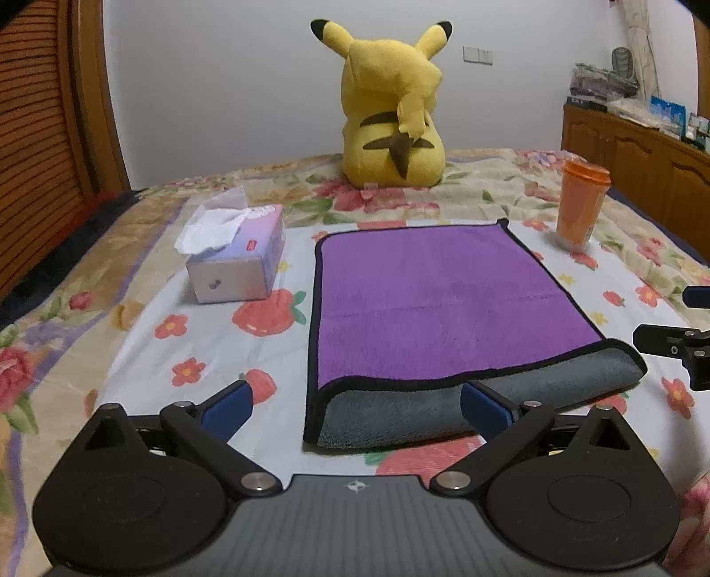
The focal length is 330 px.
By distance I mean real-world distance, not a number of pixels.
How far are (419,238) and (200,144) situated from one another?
5.053ft

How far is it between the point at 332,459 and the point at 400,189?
58.2cm

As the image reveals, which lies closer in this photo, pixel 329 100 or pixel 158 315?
pixel 158 315

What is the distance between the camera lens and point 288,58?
4.012ft

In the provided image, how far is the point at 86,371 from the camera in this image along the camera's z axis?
0.271 m

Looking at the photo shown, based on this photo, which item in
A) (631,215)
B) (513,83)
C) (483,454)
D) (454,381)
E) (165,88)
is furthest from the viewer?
(513,83)

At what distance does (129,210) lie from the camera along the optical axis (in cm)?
61.8

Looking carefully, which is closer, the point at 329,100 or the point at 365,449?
the point at 365,449

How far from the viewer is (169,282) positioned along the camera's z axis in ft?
1.261

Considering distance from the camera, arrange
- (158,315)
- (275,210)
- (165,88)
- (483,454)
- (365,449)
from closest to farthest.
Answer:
(483,454), (365,449), (158,315), (275,210), (165,88)

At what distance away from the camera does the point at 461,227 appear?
0.470 m

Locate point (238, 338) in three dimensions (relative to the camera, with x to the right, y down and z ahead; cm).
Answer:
(-11.7, 3.0, 30.2)

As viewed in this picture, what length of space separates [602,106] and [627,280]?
152.2 centimetres

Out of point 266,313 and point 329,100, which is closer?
point 266,313

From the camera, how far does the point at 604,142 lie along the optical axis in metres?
1.173

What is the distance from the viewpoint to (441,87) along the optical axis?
1374 millimetres

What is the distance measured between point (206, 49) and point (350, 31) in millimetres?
715

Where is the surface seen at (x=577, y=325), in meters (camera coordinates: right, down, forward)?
(0.228, 0.019, 0.291)

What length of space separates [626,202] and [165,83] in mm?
2021

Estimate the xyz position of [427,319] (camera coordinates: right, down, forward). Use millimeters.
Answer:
(65, 12, 310)

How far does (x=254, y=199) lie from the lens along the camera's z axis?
2.301 ft

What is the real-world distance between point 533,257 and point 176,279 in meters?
0.480

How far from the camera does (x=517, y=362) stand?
0.259m
